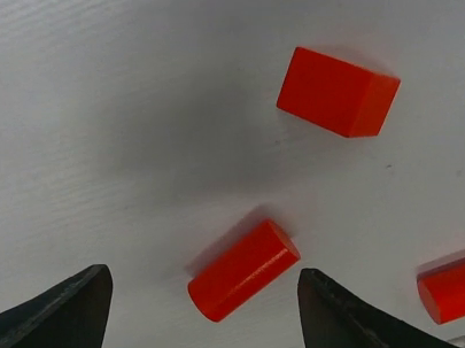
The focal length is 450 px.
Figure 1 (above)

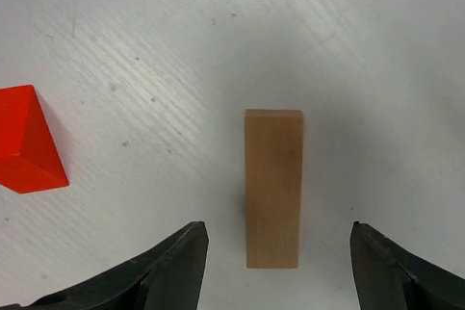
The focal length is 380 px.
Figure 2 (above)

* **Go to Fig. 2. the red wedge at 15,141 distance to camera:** 15.1 cm.
